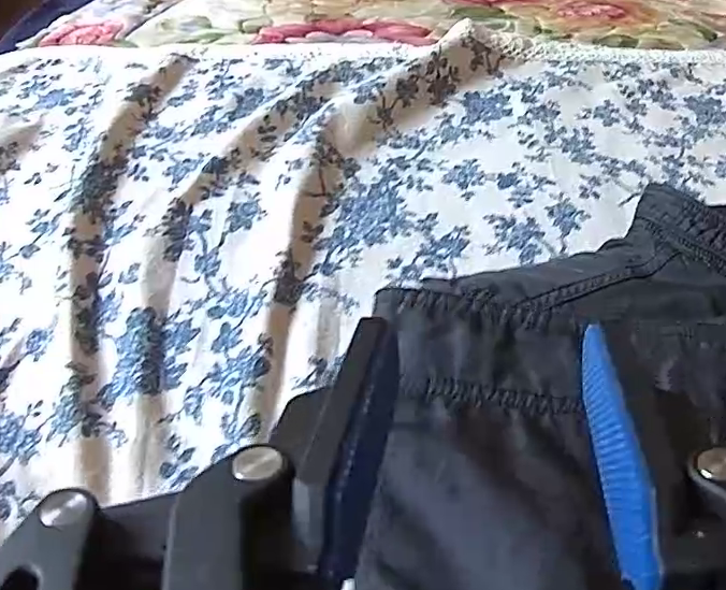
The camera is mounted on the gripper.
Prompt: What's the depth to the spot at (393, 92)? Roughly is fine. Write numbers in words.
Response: fifty-four centimetres

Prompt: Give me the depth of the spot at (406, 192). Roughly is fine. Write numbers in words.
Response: forty-six centimetres

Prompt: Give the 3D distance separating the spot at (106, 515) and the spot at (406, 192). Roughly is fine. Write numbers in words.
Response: thirty-nine centimetres

